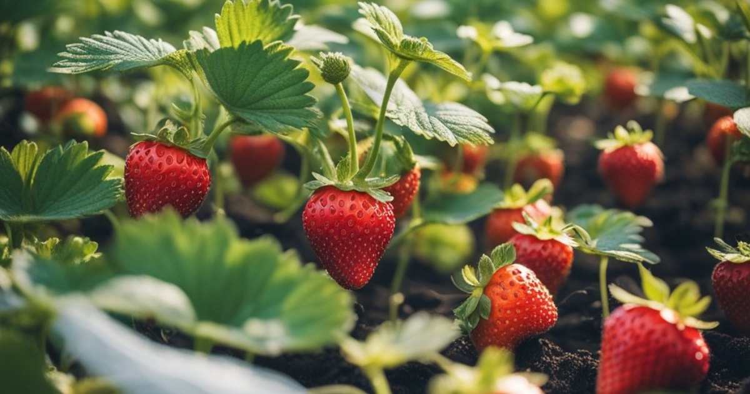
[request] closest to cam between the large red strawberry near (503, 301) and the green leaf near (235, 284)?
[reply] The green leaf is in front.
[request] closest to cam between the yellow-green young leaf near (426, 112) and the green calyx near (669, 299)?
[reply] The green calyx is in front.
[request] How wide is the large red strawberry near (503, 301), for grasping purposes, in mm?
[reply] Roughly 31 millimetres.
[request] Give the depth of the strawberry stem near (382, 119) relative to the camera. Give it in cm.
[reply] I'd say 37.7 centimetres.
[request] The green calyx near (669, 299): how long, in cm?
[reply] It comes to about 3.4 centimetres.
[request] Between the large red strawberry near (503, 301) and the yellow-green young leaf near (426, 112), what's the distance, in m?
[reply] About 0.077 metres.
